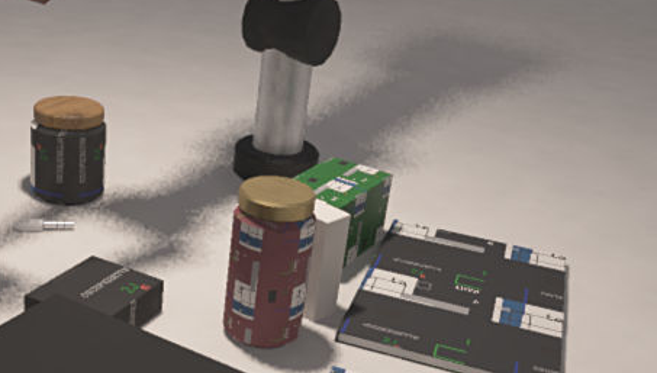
- closer one? the surface at column 360, row 214 / the surface at column 654, row 206
= surface at column 360, row 214
- distance camera the surface at column 279, row 311
I need it in cm. Round it.
= 69
- Camera distance of the surface at column 543, row 148? I need it in cm. Round it.
= 127
- depth from camera for the surface at column 22, row 292
I need it in cm. Round it.
= 73
- Along the optical axis, what's the offset from the book at column 463, row 306 to the surface at column 493, row 164? I need it in cm. Round it.
= 39
- How far away from the viewer does the jar at column 67, row 150 sit? I need it in cm. Round it.
= 87
- Looking at this photo, what's the depth of the surface at column 350, row 41? I need it in cm. Round it.
= 176
